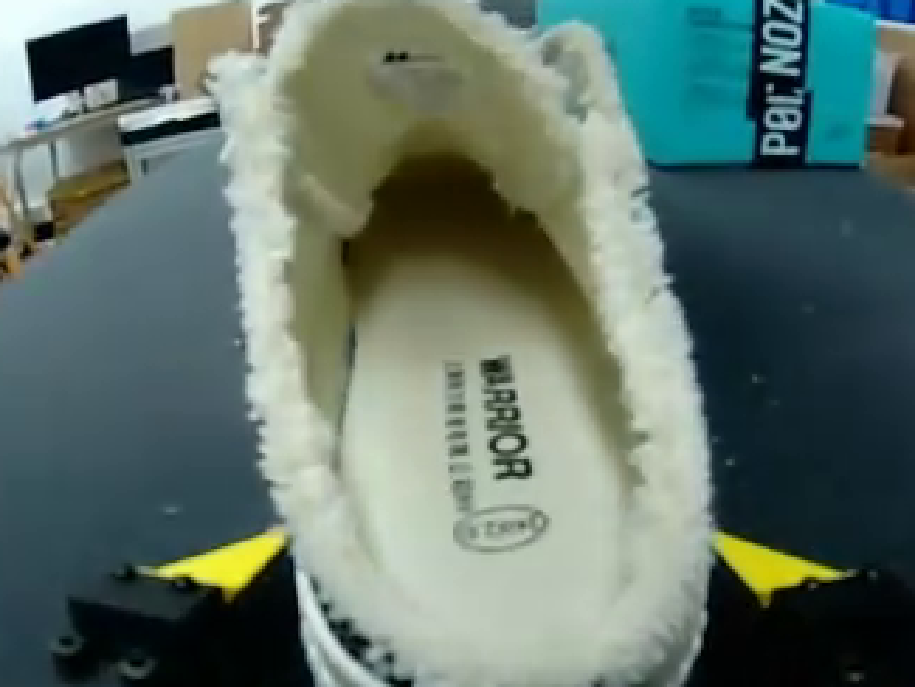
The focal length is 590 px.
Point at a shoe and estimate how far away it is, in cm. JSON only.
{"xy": [370, 167], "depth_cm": 14.8}
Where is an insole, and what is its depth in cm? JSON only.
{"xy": [482, 426], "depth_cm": 12.5}
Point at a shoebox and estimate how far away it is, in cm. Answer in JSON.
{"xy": [739, 68], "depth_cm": 39.0}
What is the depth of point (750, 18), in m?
0.371
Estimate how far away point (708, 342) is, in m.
0.202
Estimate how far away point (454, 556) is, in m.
0.094
